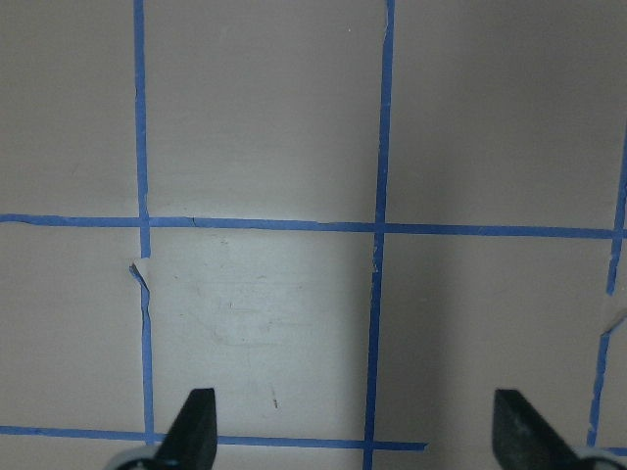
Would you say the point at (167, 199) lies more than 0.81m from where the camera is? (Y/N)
N.

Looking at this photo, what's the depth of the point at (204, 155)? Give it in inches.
18.0in.

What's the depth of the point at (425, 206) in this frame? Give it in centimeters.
46.0cm.

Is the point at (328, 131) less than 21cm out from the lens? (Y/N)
N.

